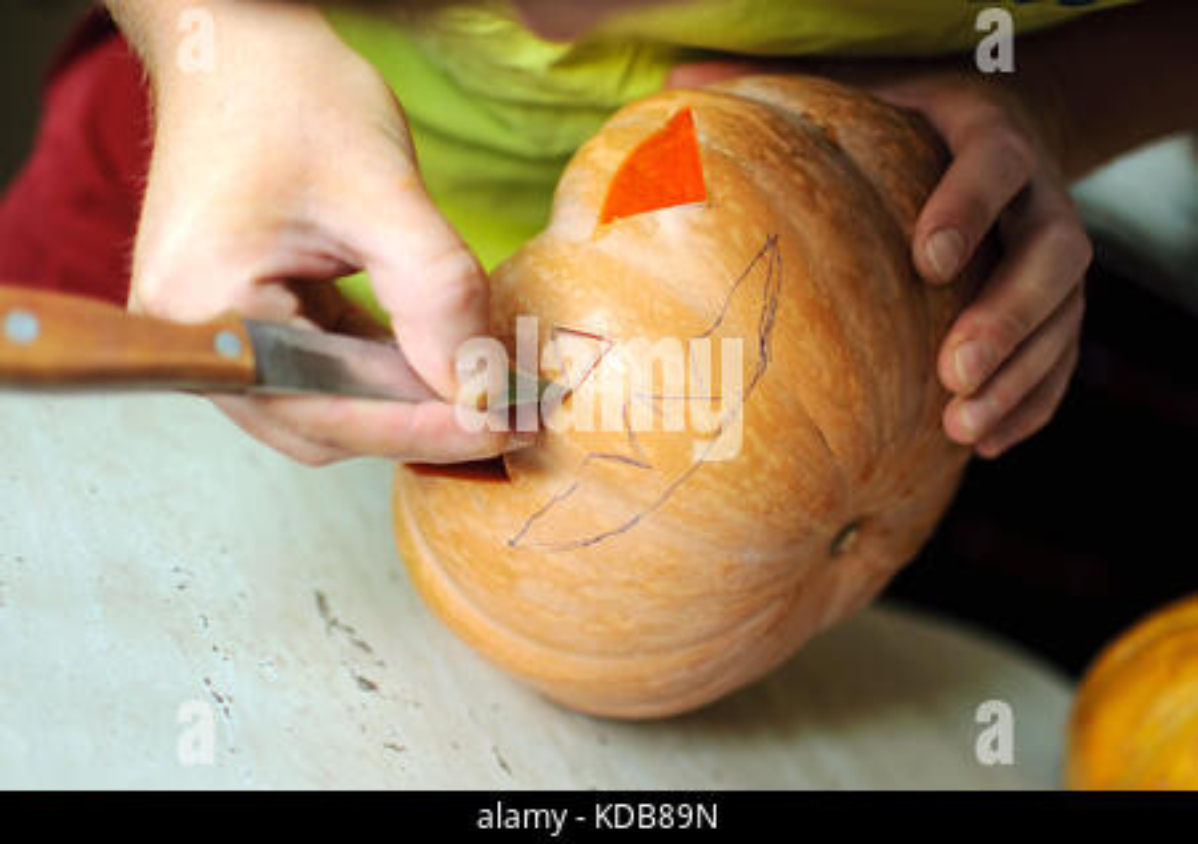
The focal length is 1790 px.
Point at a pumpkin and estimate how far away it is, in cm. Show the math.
Pixel: (778, 445)
Opposite edges: (565, 701), (853, 89)
Apparent size = sqrt((853 - 565)**2 + (701 - 89)**2) = 676 px
Physical size ~ 18.0 cm
Depth = focal length * physical size / apparent size = 1790 * 18.0 / 676 = 47.7 cm
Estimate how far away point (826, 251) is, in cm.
47.5
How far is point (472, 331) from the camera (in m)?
0.423
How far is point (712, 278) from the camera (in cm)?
46.4
